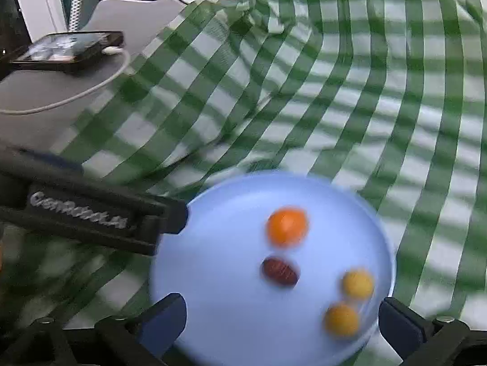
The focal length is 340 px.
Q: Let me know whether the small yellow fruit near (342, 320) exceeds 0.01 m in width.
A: Yep
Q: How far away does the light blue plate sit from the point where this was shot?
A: 0.248 m or so.
